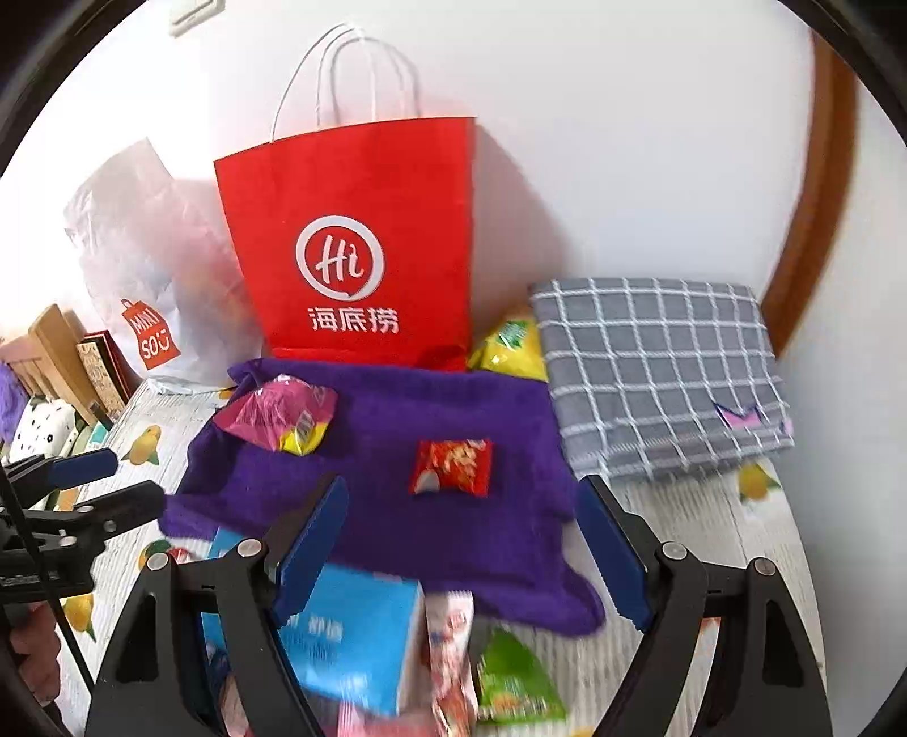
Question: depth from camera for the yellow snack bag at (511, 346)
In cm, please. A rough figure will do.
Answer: 36

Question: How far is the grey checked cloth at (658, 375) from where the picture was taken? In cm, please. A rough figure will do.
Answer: 33

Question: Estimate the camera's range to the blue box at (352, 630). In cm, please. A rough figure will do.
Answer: 15

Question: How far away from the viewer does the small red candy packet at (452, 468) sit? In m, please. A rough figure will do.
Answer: 0.28

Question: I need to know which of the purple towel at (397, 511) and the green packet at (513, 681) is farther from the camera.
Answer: purple towel

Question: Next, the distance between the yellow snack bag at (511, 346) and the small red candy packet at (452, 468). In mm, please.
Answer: 144

